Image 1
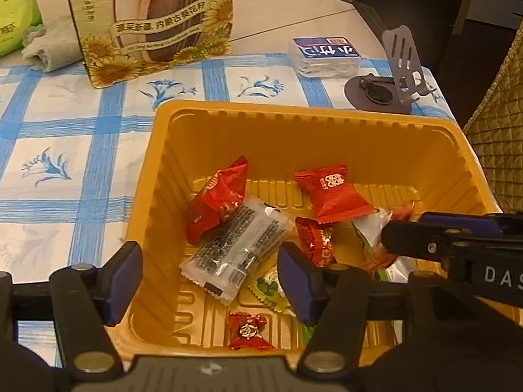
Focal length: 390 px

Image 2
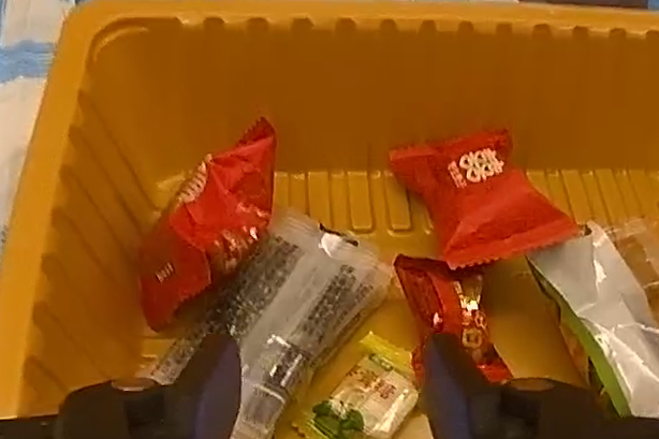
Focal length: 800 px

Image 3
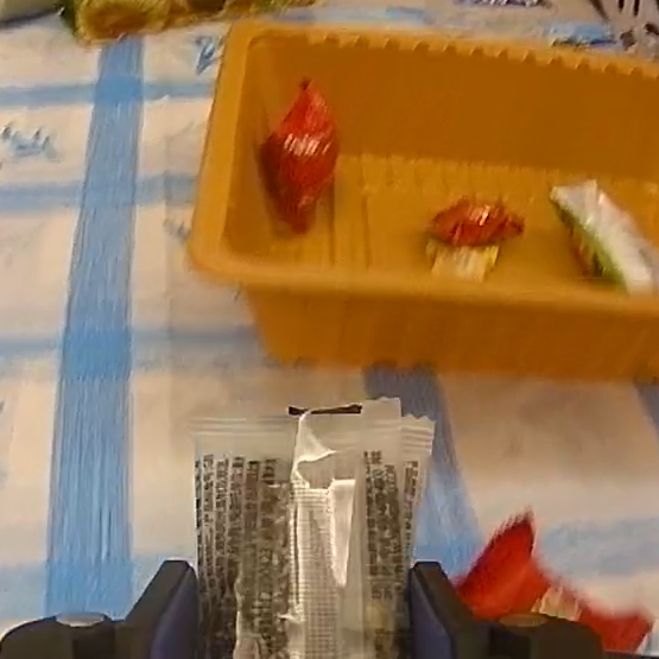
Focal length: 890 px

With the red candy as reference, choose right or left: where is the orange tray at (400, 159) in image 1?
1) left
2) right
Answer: 2) right
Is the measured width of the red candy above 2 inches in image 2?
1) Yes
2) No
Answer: 2) No
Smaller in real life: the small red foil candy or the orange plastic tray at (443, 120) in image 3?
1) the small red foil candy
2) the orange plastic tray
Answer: 1) the small red foil candy
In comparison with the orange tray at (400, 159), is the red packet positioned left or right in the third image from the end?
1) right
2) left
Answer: 2) left
